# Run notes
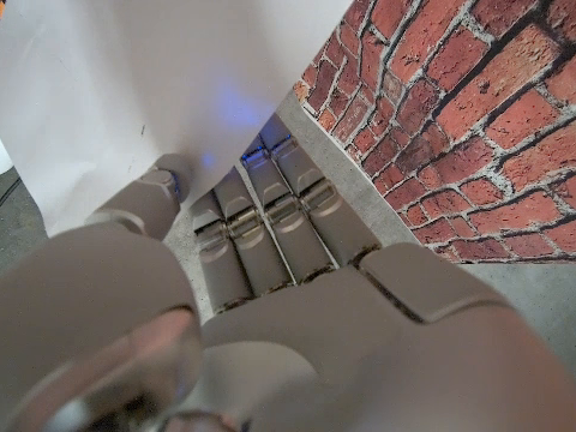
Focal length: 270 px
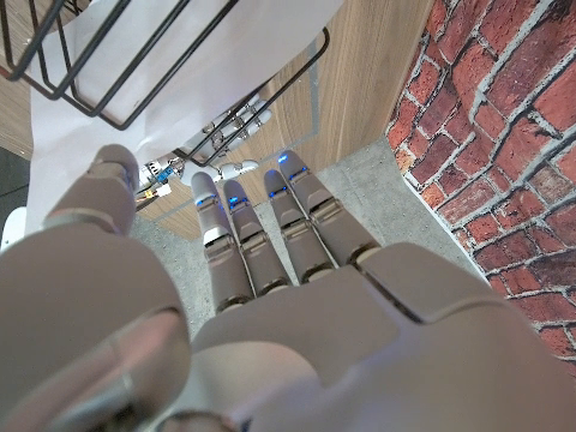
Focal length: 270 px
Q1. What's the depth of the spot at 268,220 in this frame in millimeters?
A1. 868

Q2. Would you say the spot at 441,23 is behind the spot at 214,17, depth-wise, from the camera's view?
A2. Yep

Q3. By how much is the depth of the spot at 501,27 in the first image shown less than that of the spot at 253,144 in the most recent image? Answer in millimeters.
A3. 229

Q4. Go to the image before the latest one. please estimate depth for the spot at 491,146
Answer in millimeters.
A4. 478

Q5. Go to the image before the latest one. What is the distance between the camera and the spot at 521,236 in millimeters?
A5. 543

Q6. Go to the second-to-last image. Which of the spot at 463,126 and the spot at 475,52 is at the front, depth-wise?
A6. spot at 475,52

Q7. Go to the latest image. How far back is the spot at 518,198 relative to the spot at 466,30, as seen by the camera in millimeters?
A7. 88

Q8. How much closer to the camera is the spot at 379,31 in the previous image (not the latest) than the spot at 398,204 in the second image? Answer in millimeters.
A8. 311

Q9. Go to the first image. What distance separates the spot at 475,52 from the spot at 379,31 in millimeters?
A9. 169

